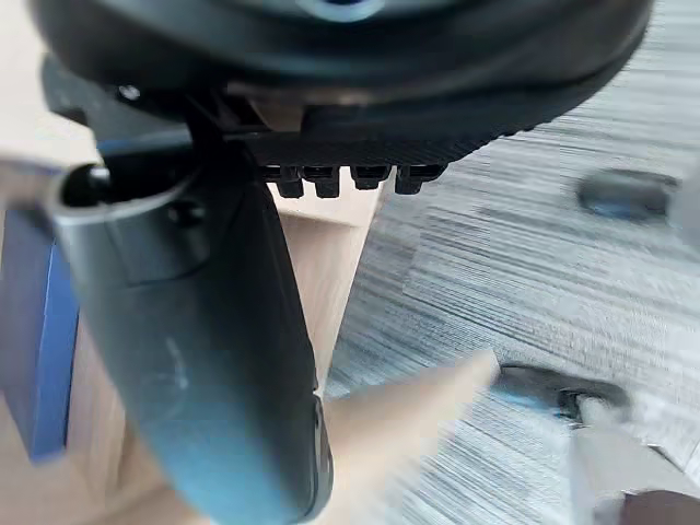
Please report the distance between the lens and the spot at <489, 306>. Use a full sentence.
The spot at <489, 306> has a depth from the camera of 0.574 m.
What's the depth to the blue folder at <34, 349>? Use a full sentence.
The z-distance from the camera to the blue folder at <34, 349> is 0.414 m.
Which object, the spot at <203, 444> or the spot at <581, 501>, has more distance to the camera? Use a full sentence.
Of the spot at <203, 444> and the spot at <581, 501>, the more remote from the camera is the spot at <581, 501>.
